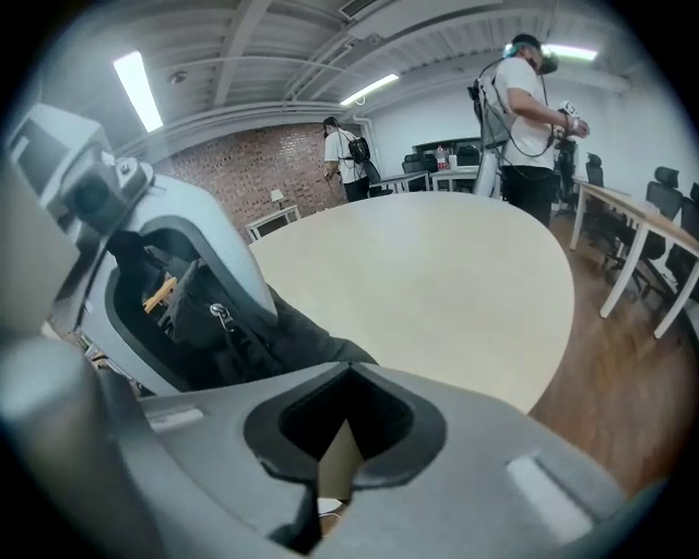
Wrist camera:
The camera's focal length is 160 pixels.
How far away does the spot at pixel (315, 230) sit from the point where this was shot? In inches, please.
~22.3 inches

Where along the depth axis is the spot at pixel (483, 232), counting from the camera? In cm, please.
~25.9 centimeters

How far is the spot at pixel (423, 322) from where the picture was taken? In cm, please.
~15.4 centimeters

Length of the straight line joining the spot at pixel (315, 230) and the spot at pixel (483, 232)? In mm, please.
~498 millimeters

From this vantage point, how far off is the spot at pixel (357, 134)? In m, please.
~3.566 meters

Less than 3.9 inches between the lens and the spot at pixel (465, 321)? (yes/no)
No

